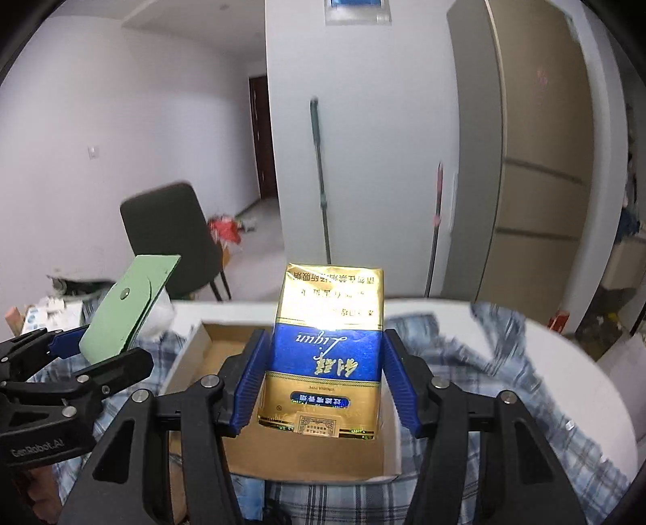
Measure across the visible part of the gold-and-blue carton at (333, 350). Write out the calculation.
True size ≈ 5.1 cm
Edges: (272, 347), (380, 354)
Apparent size = √((380 − 272)² + (354 − 347)²) = 108 px
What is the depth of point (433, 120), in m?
0.959
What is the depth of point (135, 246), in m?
0.831
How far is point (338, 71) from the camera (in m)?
0.912
